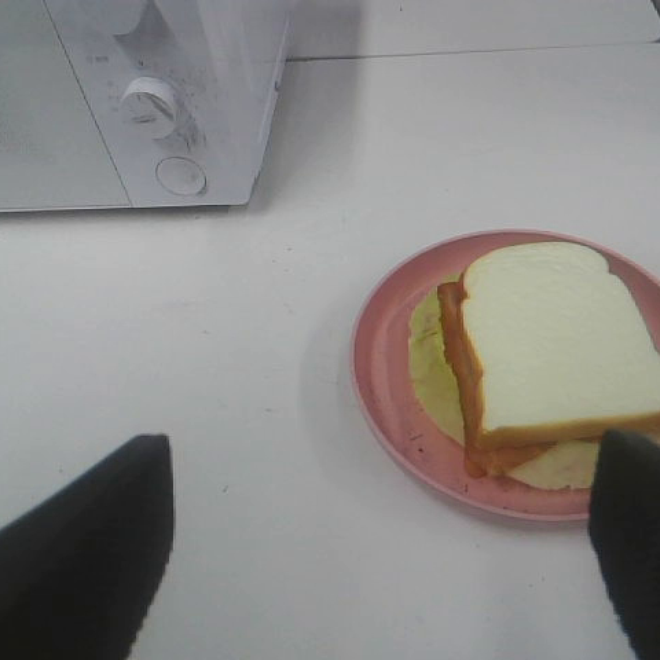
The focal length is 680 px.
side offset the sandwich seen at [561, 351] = Right by 4.1 inches
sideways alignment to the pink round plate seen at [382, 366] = Right by 0.3 inches
